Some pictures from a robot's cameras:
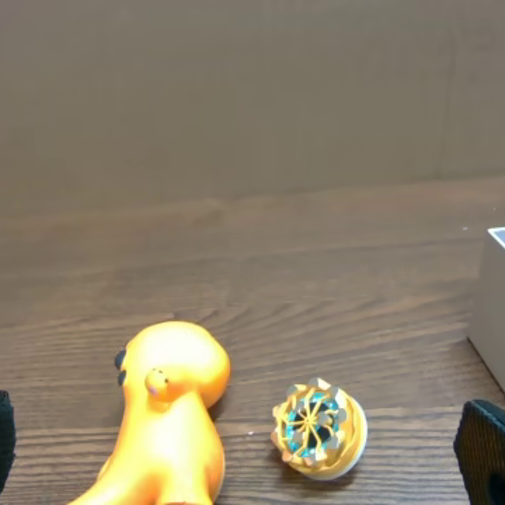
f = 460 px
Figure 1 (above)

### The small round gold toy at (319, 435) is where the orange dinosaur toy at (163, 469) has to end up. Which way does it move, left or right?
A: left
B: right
B: right

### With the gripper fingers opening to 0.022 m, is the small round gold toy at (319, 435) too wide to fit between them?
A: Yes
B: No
A: Yes

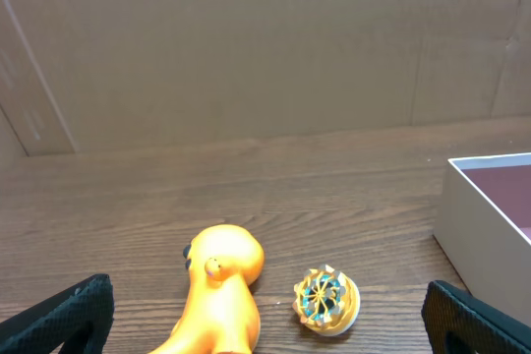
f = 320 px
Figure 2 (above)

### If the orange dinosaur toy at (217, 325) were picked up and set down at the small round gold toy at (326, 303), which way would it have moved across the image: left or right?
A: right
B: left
A: right

